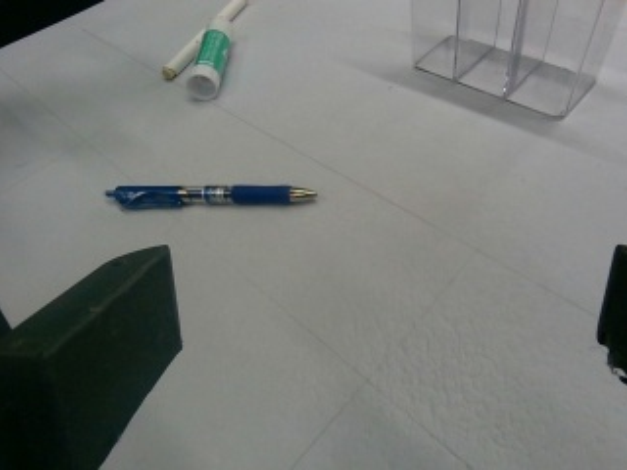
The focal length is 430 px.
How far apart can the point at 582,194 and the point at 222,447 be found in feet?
0.763

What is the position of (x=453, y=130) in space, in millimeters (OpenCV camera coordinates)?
(97, -72, 287)

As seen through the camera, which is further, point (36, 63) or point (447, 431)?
point (36, 63)

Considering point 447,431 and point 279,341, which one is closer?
point 447,431

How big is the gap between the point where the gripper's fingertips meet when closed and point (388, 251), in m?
0.128

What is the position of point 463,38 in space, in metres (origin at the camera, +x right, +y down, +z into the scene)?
(0.105, -0.138, 0.288)

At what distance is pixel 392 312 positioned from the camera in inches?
8.43

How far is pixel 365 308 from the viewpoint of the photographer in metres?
0.219

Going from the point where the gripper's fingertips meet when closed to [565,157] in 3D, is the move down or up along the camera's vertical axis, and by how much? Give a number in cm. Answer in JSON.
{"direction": "up", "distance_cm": 5.5}

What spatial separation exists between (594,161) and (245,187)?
0.714 feet

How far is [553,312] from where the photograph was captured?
0.197m

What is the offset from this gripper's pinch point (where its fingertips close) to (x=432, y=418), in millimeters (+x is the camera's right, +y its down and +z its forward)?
(33, 73, 69)

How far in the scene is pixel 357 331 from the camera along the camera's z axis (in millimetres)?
212

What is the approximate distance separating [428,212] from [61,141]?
0.305m

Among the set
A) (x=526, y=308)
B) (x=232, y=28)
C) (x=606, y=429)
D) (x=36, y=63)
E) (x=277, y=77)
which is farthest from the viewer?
(x=36, y=63)

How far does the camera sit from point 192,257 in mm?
263

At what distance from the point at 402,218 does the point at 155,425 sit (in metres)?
0.167

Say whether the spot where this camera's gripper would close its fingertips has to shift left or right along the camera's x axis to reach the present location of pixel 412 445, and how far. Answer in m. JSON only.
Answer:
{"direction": "right", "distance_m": 0.024}

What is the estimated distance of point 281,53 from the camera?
39.0cm

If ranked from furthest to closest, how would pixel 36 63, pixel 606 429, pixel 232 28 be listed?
pixel 36 63, pixel 232 28, pixel 606 429

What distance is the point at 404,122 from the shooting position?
302 millimetres

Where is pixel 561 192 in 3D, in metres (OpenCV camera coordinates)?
(0.145, -0.025, 0.237)

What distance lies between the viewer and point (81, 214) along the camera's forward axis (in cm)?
30.6

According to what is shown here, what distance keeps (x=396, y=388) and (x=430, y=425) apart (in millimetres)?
21

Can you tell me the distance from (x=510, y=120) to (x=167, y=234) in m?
0.241

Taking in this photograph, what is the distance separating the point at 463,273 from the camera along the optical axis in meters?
0.219

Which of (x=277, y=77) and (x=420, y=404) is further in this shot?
(x=277, y=77)
